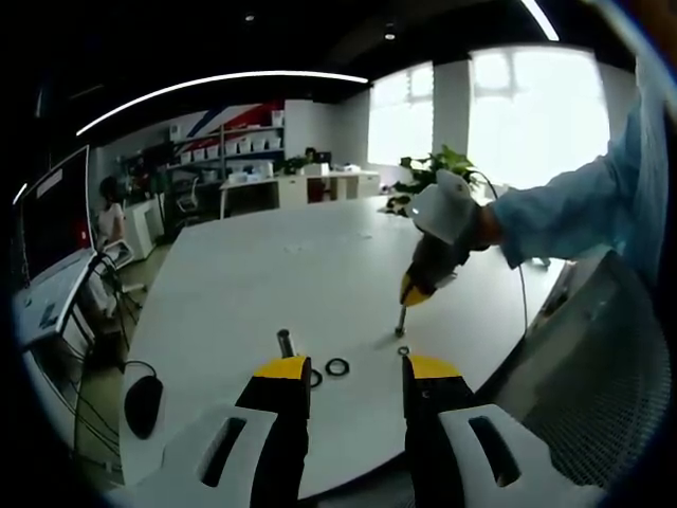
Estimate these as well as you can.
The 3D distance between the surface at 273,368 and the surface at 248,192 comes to 4.997 meters.
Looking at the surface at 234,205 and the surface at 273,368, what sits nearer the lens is the surface at 273,368.
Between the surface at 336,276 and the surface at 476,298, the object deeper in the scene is the surface at 336,276.
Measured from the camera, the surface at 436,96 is 2.487 meters away.
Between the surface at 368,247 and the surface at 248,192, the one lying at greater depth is the surface at 248,192.
